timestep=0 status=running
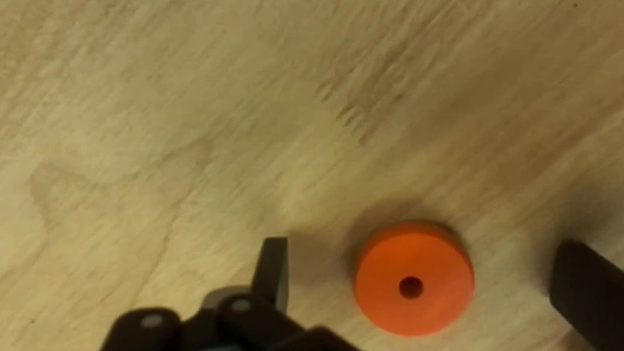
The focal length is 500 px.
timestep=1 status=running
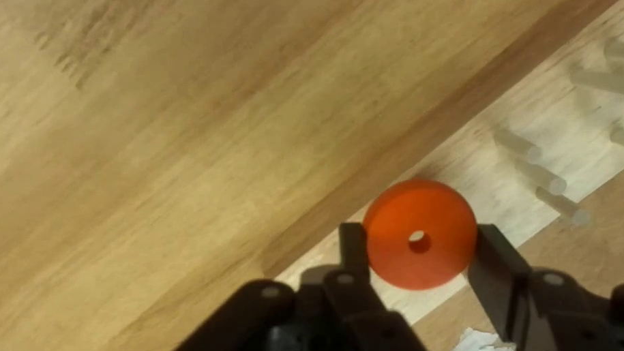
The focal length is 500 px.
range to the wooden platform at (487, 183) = 18.9 cm
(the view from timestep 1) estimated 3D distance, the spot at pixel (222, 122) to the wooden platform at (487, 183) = 10.3 cm
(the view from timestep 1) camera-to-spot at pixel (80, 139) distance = 19.1 cm
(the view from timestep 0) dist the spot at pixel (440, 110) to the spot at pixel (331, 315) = 7.7 cm
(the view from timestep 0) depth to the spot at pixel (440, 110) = 14.7 cm
